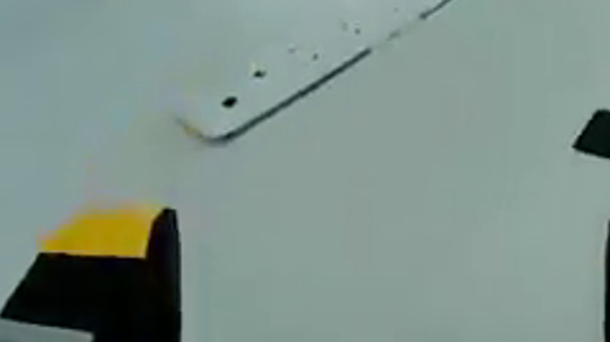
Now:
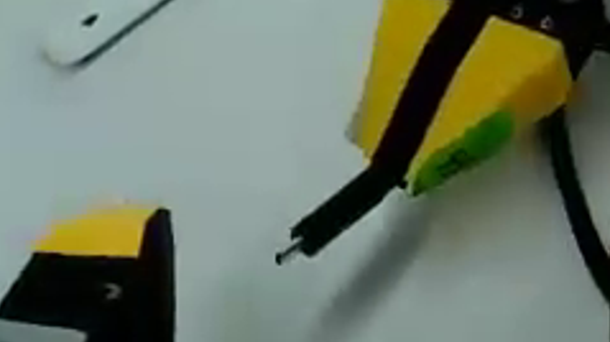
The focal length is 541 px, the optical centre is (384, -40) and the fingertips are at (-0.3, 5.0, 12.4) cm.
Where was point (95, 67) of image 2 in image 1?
[235, 146]
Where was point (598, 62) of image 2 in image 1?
out of view
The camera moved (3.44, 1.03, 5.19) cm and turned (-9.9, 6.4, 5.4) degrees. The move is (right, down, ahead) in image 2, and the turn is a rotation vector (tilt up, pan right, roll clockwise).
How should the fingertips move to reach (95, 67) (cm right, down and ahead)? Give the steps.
Same point in image 1: (235, 146)
Lens distortion: too large to triangulate
Estimated depth ≈ 22.8 cm
Right of the camera ≈ -13.8 cm
Down from the camera ≈ 5.1 cm
From the fingertips = (right, down, depth) - fingertips = (-13.8, 5.1, 22.8) - (-0.3, 5.0, 12.4) = (-13.5, 0.1, 10.4) cm
Between the fingers? no
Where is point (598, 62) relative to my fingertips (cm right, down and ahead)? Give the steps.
Same point in image 1: out of view, so can't triangulate
Estimated depth ≈ 17.5 cm
Right of the camera ≈ 7.4 cm
Down from the camera ≈ 3.6 cm
From the fingertips = (right, down, depth) - fingertips = (7.4, 3.6, 17.5) - (-0.3, 5.0, 12.4) = (7.7, -1.4, 5.1) cm
Between the fingers? no
